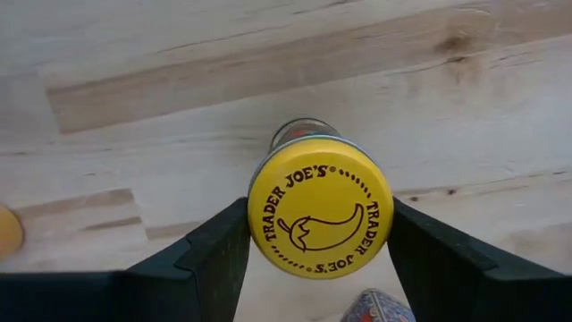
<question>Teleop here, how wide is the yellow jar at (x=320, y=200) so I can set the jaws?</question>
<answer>4.8 cm</answer>
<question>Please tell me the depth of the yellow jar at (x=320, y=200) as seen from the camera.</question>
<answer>9.2 cm</answer>
